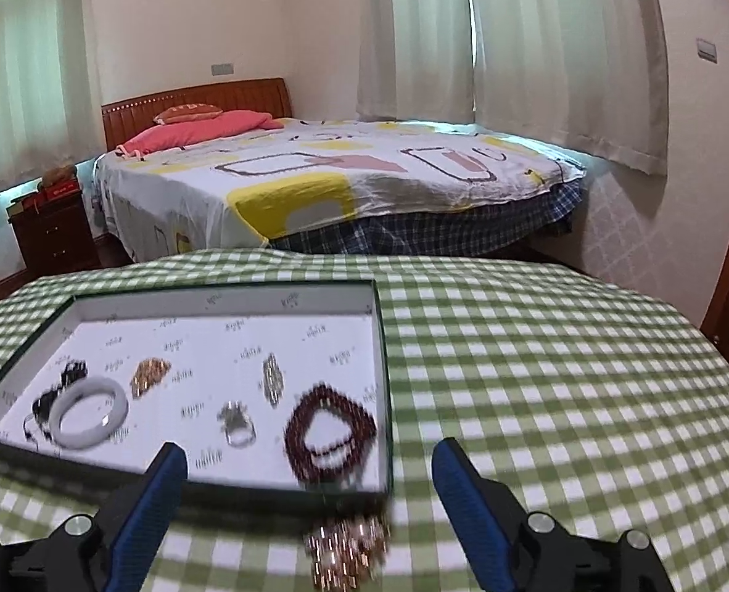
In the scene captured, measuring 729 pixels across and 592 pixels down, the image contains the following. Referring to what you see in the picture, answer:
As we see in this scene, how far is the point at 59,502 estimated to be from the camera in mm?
151

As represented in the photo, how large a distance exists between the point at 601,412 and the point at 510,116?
1562 mm

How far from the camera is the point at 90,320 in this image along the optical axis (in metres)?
0.337

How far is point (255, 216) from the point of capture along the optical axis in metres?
0.535

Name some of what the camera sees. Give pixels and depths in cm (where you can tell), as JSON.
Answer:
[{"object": "green checked desk", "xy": [536, 371], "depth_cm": 28.3}, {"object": "dark red bead bracelet", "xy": [329, 436]}, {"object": "dark beaded strand", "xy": [44, 404]}, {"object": "silver ring", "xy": [238, 425]}, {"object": "pale bangle", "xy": [89, 411]}, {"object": "shallow white-lined tray", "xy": [221, 300], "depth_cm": 33.7}]

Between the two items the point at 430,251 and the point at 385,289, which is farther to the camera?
the point at 430,251

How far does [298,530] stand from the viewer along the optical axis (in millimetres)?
165

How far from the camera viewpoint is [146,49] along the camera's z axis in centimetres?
183.1

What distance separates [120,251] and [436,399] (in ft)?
7.405

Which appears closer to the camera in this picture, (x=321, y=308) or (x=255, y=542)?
(x=255, y=542)

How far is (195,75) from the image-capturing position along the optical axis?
2.153 meters

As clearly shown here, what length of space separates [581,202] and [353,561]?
1666 millimetres

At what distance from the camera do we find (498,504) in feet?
0.258

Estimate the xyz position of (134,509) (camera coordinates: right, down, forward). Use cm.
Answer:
(-5.2, 4.9, 6.5)

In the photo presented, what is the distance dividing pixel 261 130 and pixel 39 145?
1.396m

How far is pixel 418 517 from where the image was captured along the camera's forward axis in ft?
0.572

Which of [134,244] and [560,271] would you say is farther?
[134,244]

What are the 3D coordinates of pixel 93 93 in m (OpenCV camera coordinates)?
(-1.538, -1.326, 1.604)
